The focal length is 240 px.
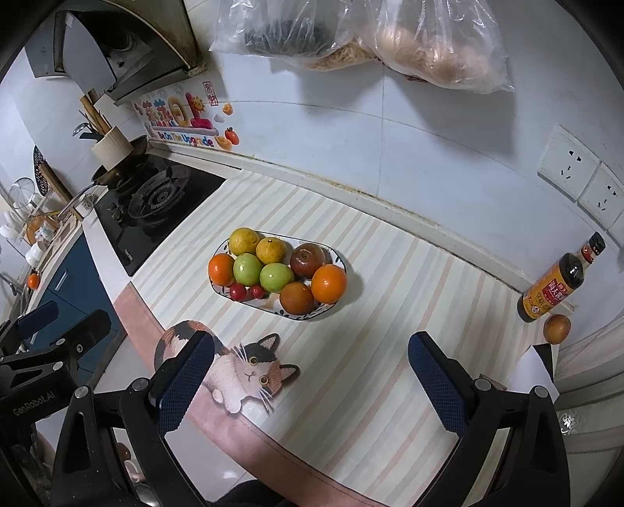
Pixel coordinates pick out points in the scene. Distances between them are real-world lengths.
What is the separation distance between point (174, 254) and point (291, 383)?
1.397 ft

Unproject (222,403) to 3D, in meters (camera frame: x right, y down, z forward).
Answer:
(-0.153, 0.240, 0.350)

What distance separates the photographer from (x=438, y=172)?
349mm

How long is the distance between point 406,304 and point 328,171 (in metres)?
0.331

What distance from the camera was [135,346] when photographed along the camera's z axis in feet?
1.380

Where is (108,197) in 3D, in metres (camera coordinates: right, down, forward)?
(-0.948, -0.320, 0.800)

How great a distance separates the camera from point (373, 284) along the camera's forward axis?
1.441 feet

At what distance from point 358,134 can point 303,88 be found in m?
0.140

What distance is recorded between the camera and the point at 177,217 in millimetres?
613

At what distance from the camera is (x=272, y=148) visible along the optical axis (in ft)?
1.834

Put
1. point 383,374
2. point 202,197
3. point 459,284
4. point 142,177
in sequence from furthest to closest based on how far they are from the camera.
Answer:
point 142,177 → point 202,197 → point 459,284 → point 383,374

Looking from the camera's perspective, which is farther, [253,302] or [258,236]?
[258,236]

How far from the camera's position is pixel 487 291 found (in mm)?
393

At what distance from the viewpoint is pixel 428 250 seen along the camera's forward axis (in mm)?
461

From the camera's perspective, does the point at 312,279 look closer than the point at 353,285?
Yes

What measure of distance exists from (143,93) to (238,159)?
43.4cm

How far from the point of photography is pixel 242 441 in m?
0.311

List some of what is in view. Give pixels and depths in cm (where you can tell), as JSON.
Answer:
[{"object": "bottle", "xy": [553, 289]}, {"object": "plate", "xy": [319, 309], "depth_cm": 40.3}]
